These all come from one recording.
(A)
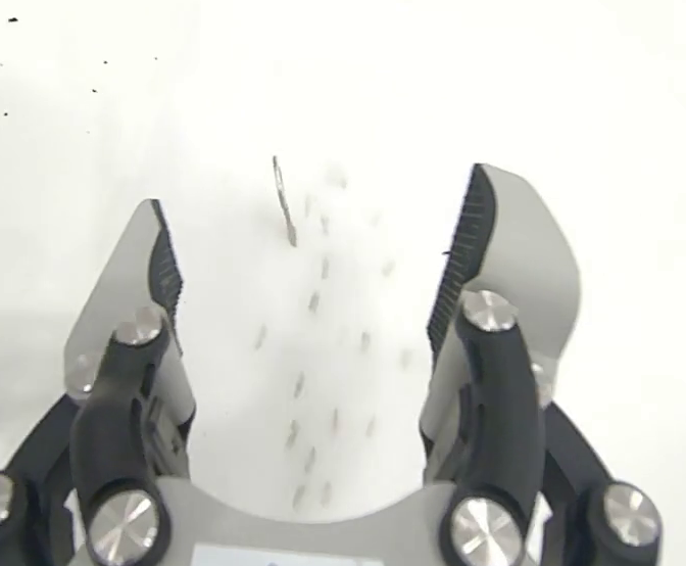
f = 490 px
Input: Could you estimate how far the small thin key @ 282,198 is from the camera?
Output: About 186 millimeters.
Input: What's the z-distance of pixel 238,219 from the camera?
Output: About 181 millimeters.
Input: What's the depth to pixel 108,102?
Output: About 171 millimeters.
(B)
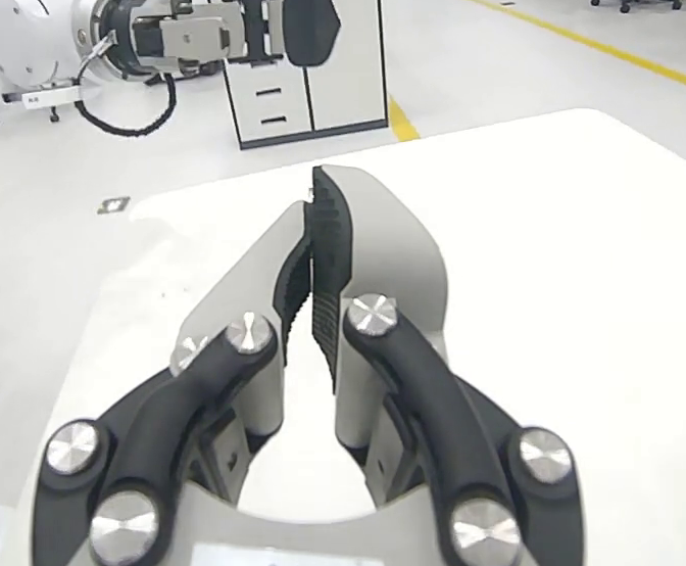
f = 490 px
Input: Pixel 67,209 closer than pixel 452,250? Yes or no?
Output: No.
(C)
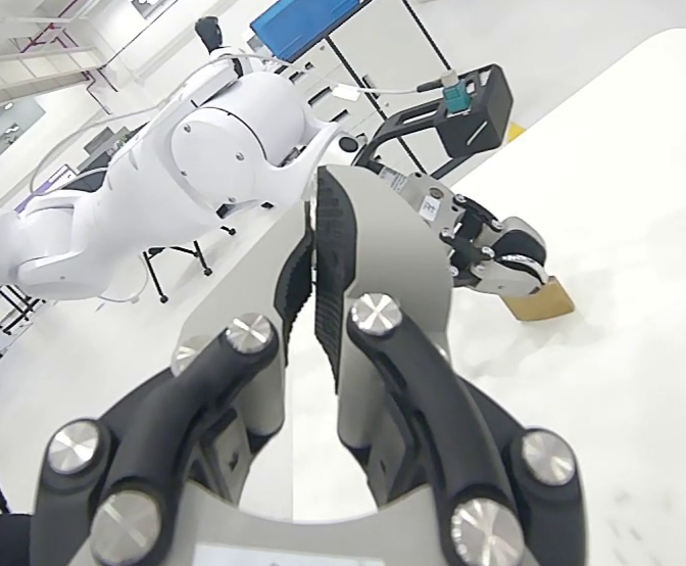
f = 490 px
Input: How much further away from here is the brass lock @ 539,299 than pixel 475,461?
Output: About 315 millimeters.
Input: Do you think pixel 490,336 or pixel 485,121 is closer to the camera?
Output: Pixel 485,121.
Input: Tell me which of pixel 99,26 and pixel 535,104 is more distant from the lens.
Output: Pixel 99,26.
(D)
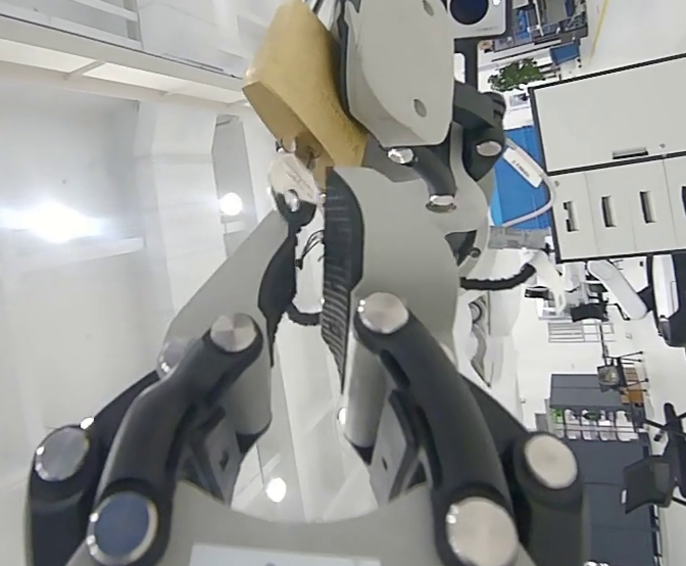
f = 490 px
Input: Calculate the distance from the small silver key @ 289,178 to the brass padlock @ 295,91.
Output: About 24 millimeters.
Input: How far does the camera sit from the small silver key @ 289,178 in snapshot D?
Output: About 135 millimeters.
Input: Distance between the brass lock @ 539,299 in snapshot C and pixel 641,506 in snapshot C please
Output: About 152 millimeters.
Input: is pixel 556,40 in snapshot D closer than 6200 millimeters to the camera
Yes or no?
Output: Yes.
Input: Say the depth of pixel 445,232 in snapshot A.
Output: About 206 millimeters.
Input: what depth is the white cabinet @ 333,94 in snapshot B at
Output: About 1947 millimeters.
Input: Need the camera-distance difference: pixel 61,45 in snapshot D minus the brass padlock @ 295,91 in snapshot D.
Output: About 2791 millimeters.
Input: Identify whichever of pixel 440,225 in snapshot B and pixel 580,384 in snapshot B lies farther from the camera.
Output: Pixel 440,225 in snapshot B.
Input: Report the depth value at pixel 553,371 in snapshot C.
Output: About 362 millimeters.
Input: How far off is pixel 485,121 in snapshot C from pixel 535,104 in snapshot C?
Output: About 2155 millimeters.
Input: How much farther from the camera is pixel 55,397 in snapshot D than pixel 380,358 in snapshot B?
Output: 3574 millimeters.
